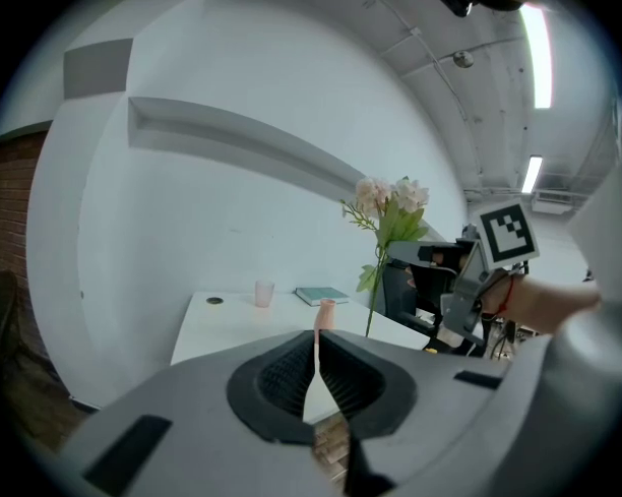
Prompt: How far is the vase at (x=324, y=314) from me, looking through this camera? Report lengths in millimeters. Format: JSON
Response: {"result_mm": 407}

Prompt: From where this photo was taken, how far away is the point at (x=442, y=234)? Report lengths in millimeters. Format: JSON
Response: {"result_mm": 1723}

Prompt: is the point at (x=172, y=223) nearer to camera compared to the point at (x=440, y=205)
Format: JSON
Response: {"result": true}

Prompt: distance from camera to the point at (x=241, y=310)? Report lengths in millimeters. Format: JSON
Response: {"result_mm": 518}

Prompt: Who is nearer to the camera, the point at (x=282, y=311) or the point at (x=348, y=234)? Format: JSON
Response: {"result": "point at (x=282, y=311)"}

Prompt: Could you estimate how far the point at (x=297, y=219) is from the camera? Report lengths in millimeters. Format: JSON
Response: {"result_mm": 799}

